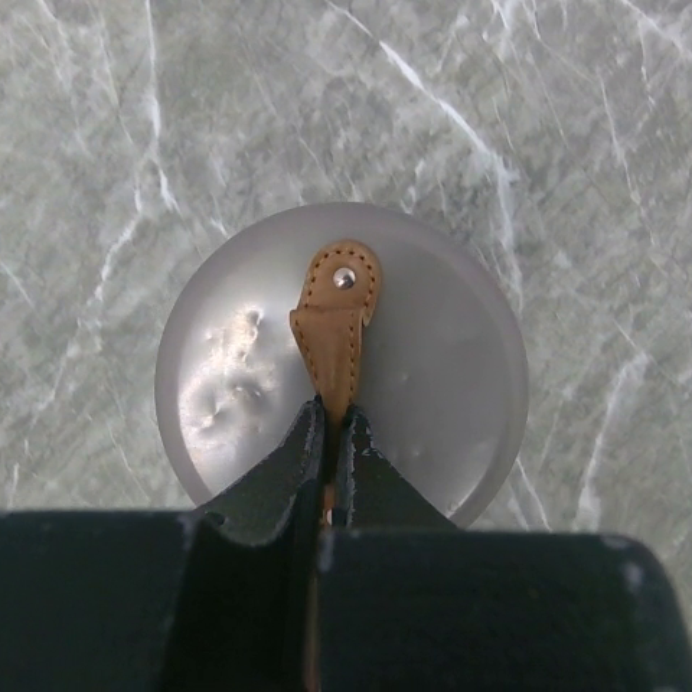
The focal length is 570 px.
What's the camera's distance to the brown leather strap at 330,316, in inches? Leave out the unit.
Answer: 5.5
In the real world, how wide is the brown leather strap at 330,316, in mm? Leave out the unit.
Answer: 18
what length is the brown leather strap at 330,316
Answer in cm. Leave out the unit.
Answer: 3.9
